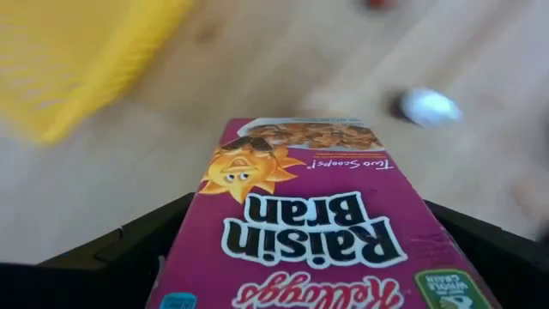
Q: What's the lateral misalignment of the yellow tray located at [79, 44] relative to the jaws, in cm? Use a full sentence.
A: In the left-right direction, the yellow tray located at [79, 44] is displaced from the claw by 12 centimetres to the left.
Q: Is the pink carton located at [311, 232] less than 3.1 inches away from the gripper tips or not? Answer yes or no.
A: yes
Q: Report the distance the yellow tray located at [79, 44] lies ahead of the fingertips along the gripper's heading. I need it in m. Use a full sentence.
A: Along the tool axis, the yellow tray located at [79, 44] sits beyond the tool tip by 0.07 metres.
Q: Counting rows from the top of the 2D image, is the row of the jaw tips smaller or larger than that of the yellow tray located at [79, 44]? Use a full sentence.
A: The row number is larger for the jaw tips.
